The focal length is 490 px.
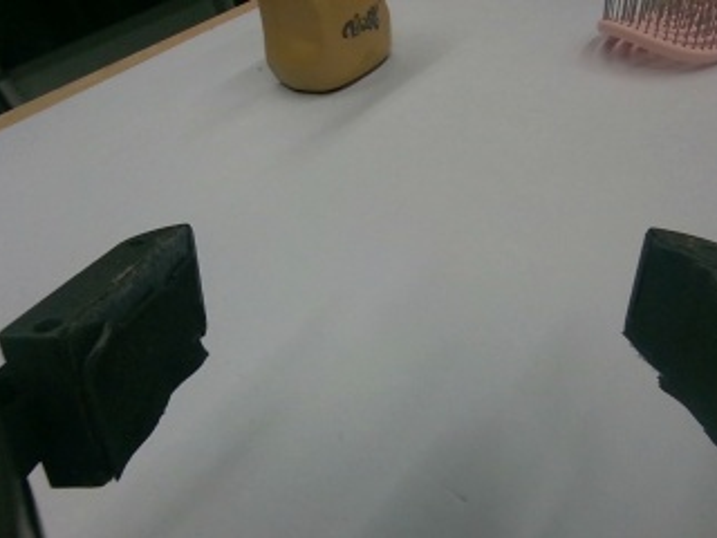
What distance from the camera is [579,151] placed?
218 millimetres

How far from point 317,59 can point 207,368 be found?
0.199 meters

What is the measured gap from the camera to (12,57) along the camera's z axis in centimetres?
137.6

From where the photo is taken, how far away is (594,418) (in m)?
0.131

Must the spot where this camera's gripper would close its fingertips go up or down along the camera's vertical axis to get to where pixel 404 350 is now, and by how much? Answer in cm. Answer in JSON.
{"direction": "down", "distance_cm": 2.5}

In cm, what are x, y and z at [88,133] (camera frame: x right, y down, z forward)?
(-17.8, -9.0, 33.0)

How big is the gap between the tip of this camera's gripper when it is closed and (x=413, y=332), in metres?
0.056

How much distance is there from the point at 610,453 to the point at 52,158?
0.339 metres

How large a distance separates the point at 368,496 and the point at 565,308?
8.7cm

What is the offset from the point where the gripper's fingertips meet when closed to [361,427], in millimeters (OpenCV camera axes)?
(-14, 44, 32)

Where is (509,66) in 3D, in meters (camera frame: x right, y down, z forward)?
(0.092, -0.123, 0.290)

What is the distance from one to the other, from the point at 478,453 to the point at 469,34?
0.984ft

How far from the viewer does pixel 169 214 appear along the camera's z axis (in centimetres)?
24.2

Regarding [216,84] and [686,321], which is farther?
[216,84]

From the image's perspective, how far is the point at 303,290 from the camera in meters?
0.187

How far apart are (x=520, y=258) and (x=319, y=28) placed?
0.607 ft

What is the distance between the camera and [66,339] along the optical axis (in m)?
0.064

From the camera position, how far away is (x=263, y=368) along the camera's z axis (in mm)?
164

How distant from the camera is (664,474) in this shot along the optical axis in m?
0.117

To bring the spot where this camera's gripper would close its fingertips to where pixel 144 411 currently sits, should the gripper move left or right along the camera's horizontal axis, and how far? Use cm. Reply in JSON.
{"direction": "left", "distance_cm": 4.9}

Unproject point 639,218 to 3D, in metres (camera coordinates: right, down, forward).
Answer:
(0.108, -0.019, 0.181)

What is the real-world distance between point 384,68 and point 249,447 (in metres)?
0.260

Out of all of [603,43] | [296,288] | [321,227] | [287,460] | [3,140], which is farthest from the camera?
[3,140]

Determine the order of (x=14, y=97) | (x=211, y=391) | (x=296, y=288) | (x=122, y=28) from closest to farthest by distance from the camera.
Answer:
(x=211, y=391), (x=296, y=288), (x=14, y=97), (x=122, y=28)

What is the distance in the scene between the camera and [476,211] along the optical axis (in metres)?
0.201

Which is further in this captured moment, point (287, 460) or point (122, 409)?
point (287, 460)

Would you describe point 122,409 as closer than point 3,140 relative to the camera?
Yes
